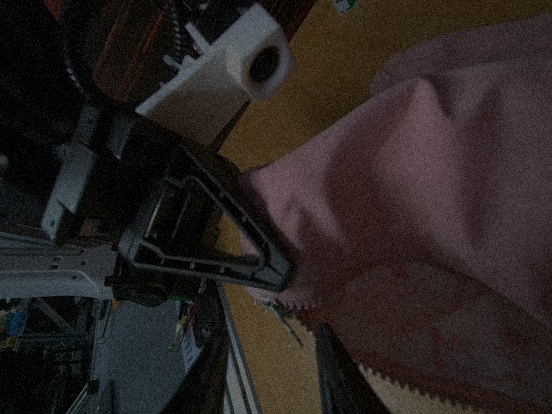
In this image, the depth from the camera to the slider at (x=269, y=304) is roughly 11 centimetres.
